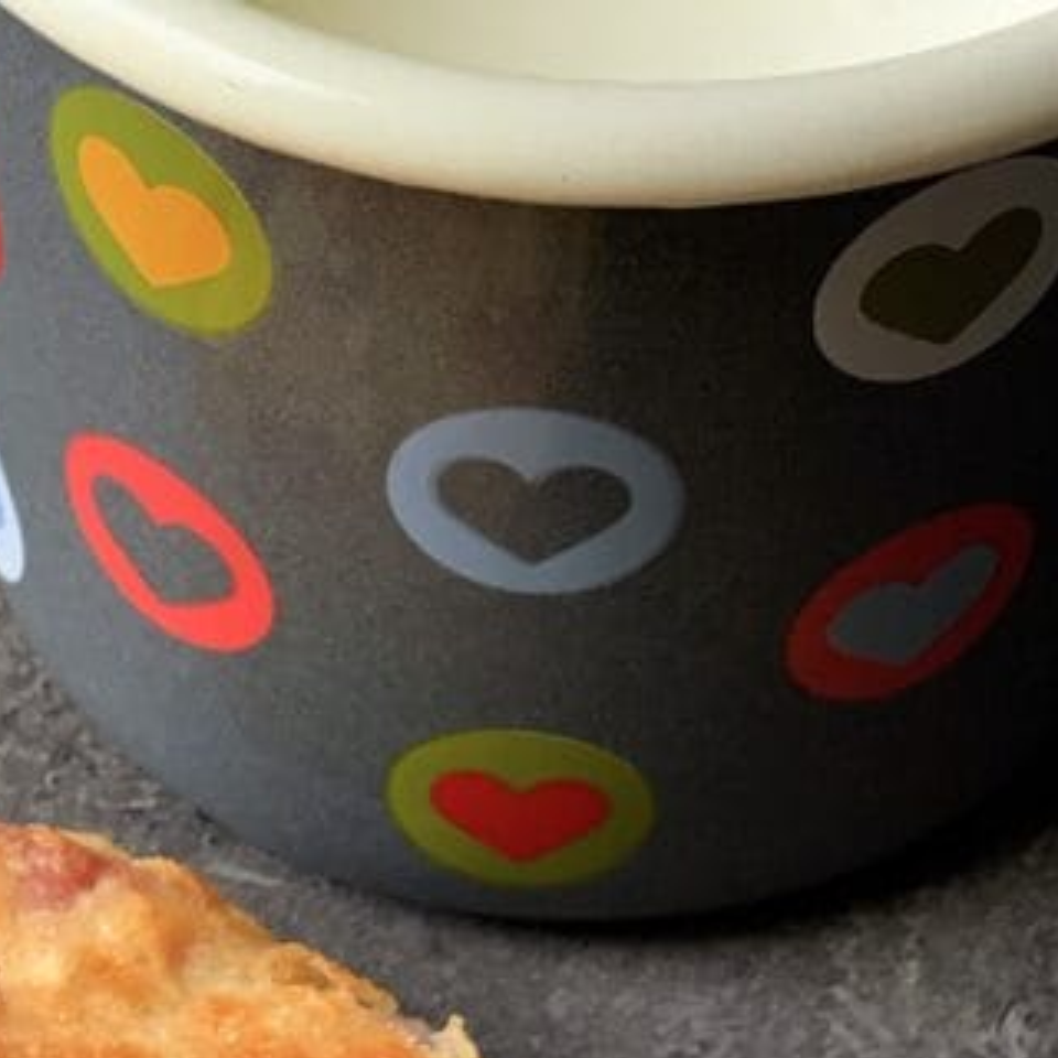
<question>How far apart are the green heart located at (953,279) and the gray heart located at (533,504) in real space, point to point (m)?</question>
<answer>0.032 m</answer>
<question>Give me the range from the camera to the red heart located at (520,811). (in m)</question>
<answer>0.389 m</answer>
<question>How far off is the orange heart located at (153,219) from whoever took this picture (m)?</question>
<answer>0.353 m</answer>
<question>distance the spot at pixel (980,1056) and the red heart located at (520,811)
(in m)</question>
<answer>0.040 m</answer>
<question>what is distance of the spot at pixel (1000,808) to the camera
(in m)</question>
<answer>0.412 m</answer>
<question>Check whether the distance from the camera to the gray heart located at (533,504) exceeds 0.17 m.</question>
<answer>yes</answer>
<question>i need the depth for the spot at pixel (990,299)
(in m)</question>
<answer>0.348 m</answer>
